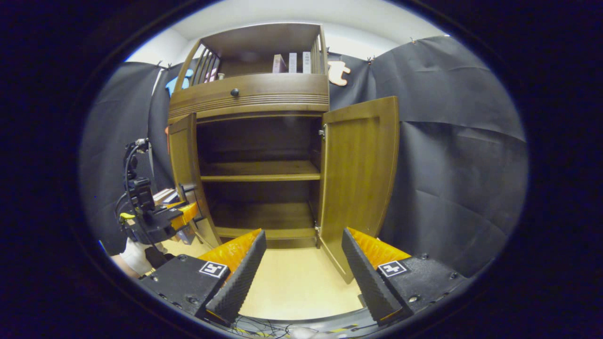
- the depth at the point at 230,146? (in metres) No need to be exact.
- 0.73 metres
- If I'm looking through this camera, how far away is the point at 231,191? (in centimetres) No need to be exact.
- 84 centimetres
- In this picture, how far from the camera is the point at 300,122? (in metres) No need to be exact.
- 0.76 metres
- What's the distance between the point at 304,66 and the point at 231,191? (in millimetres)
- 884 millimetres
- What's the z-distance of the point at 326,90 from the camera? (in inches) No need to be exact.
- 15 inches
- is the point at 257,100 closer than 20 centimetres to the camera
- No
